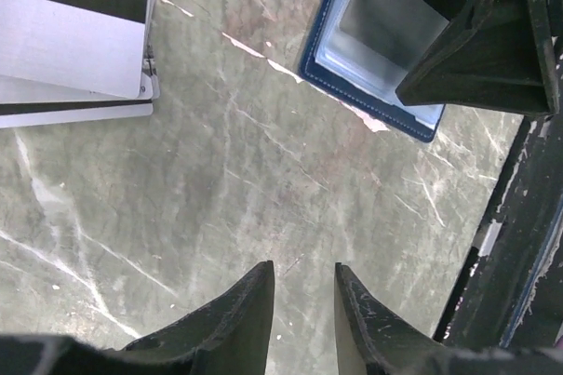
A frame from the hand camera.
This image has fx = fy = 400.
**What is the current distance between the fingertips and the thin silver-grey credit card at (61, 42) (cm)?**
about 15.1 centimetres

